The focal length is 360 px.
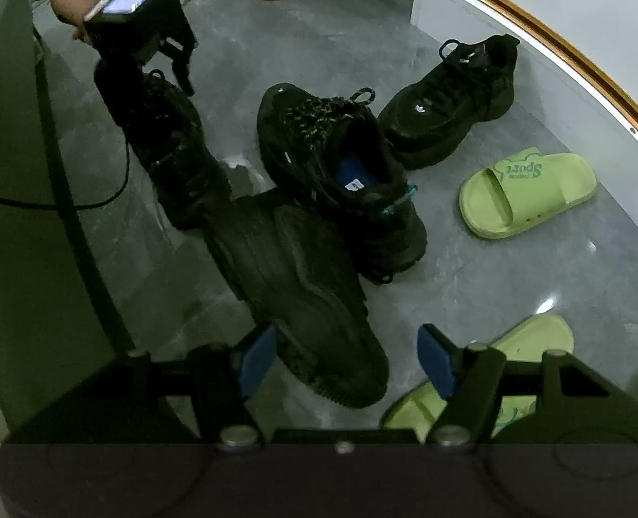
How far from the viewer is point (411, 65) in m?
0.566

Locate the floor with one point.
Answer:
[508,267]

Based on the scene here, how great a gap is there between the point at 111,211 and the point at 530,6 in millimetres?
733

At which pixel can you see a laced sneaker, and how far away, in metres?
[338, 180], 0.386 metres

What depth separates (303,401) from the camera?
0.418 m

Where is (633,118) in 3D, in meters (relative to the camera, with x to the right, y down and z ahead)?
(0.451, -0.208, 0.351)

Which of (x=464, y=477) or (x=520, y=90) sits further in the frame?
(x=520, y=90)

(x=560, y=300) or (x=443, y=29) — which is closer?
(x=560, y=300)

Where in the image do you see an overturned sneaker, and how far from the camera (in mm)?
(300, 286), 365 mm

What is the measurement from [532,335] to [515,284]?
3.00 inches

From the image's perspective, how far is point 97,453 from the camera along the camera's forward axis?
49 millimetres

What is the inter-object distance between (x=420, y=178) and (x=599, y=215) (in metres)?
0.308

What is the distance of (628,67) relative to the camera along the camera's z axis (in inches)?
12.10

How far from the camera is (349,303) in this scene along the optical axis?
0.367 m

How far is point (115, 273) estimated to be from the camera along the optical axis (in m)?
0.488

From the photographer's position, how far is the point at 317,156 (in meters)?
0.384

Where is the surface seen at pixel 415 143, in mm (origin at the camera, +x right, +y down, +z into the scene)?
(126, -154, 454)

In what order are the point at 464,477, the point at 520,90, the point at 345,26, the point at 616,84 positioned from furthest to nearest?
the point at 345,26 → the point at 520,90 → the point at 616,84 → the point at 464,477

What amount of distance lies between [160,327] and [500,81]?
1.983 ft

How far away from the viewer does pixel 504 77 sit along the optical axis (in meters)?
0.454
